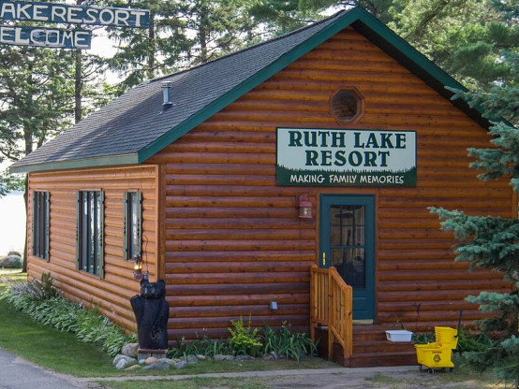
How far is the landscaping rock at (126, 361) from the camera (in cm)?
1329.7
